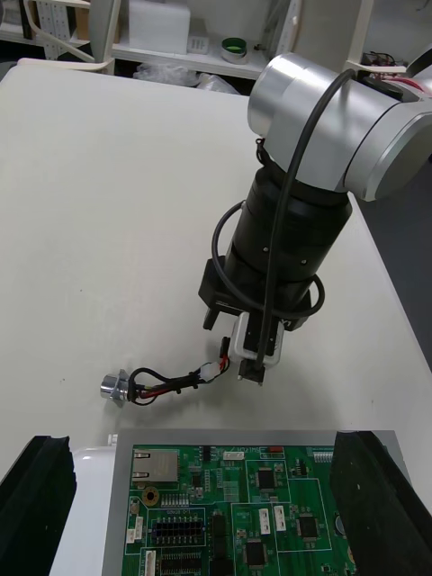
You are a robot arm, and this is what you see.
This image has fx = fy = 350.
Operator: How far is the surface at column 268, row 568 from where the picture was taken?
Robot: About 0.189 meters.
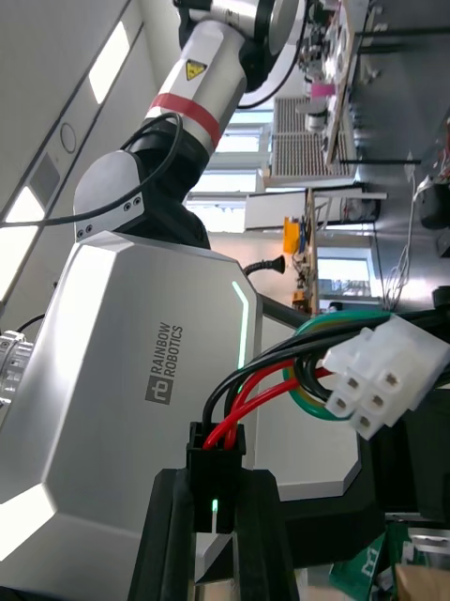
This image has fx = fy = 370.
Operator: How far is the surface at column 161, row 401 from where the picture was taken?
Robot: About 0.238 meters.
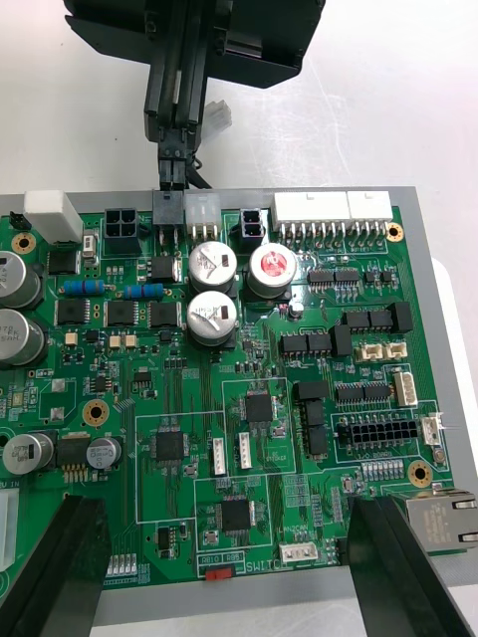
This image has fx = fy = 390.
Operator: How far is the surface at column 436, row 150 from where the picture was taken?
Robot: About 0.380 meters.
